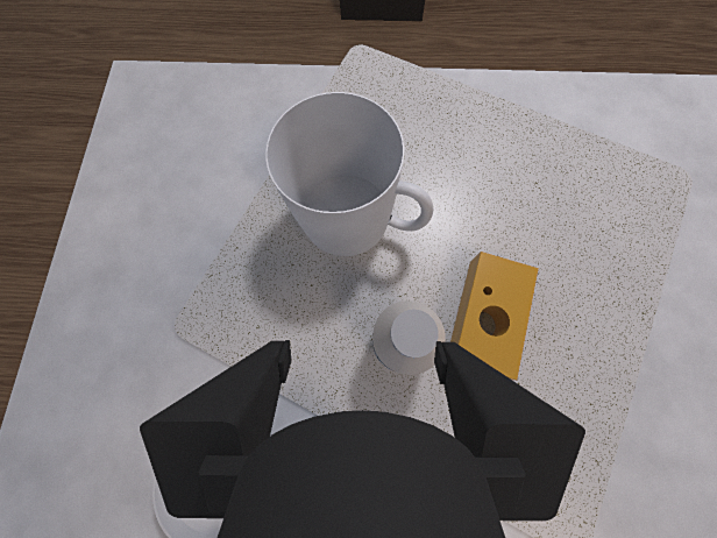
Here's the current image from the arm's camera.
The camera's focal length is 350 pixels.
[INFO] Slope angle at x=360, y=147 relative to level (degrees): 87
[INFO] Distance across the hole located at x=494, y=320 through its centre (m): 0.026
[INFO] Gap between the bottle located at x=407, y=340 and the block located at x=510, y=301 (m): 0.018
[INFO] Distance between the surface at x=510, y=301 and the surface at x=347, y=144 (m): 0.200
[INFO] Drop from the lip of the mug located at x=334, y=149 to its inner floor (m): 0.114
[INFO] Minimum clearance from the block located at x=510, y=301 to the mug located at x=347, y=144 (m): 0.055
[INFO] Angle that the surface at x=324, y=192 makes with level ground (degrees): 0
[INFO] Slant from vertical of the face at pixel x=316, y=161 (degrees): 3
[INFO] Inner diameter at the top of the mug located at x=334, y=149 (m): 0.097
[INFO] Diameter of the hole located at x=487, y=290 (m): 0.008
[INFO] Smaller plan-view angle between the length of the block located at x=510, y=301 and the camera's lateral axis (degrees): 72
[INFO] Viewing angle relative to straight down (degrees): 15
